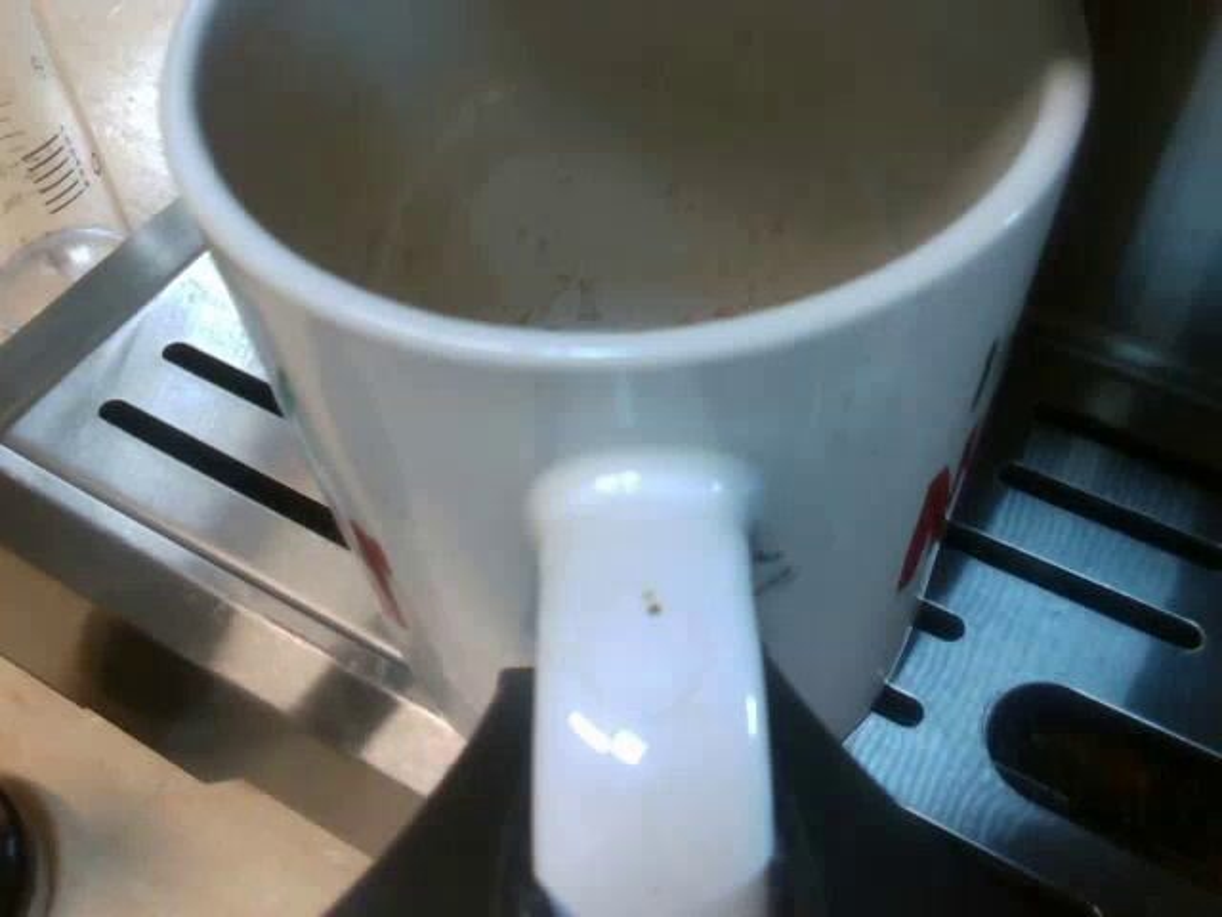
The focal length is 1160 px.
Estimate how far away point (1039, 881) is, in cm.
15.5
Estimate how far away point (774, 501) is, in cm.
10.1
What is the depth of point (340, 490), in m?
0.12
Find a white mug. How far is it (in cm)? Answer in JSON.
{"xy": [631, 297], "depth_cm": 17.2}
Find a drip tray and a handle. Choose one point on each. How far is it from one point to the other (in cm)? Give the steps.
Drip tray: at (1045, 721), depth ≈ 17.1 cm
Handle: at (652, 793), depth ≈ 7.8 cm
Gap in the image plane ≈ 6.1 cm
Depth gap = 17.1 − 7.8 = 9.3 cm
Total distance = √(gap in the image plane² + depth gap²) = √(6.1² + 9.3²) = 11.1 cm
